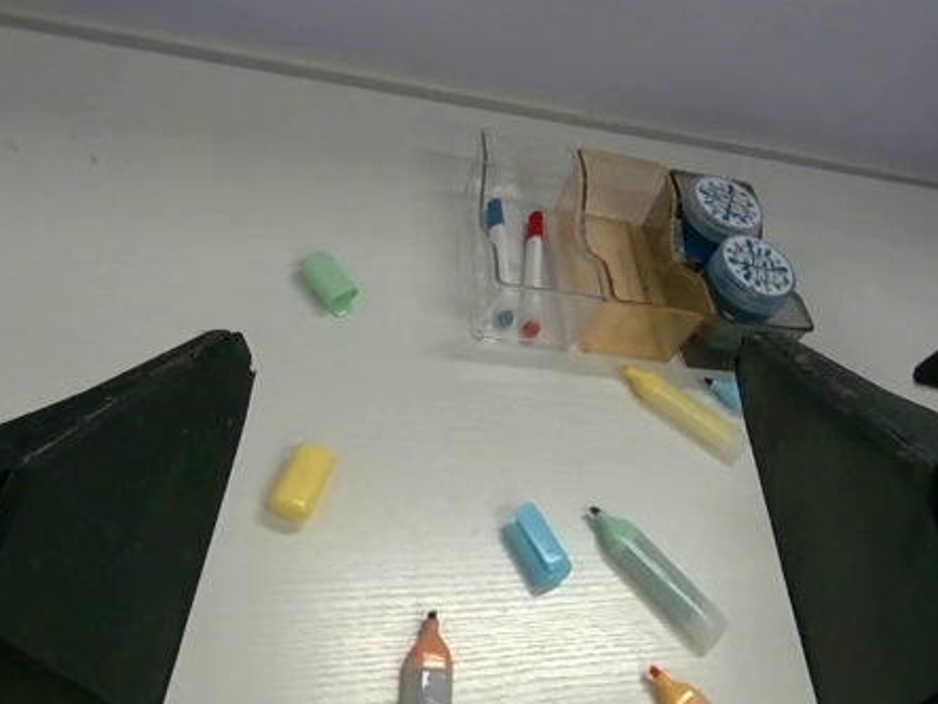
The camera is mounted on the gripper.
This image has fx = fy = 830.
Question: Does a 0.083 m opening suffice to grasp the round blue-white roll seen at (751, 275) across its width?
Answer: yes

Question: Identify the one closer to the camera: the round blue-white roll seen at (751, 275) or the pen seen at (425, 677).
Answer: the pen

